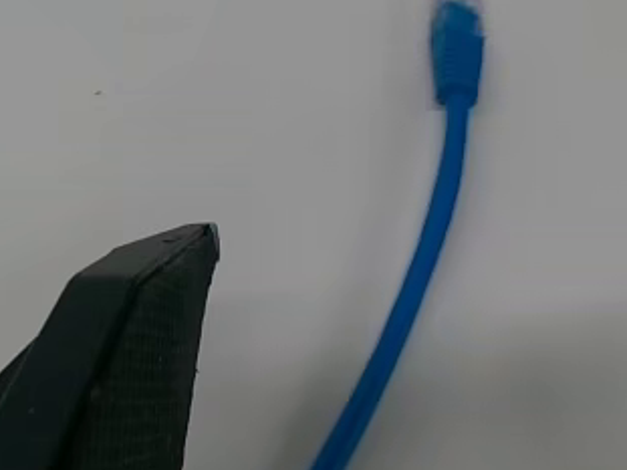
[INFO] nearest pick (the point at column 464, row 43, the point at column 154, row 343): The point at column 154, row 343
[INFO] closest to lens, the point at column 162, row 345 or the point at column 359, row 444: The point at column 162, row 345
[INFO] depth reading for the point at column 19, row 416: 2.6 in
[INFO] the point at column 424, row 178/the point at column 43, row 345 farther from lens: The point at column 424, row 178
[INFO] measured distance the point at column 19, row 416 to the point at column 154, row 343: 0.7 in
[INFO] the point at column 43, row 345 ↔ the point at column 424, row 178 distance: 4.8 in
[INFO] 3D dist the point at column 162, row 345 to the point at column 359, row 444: 2.9 in
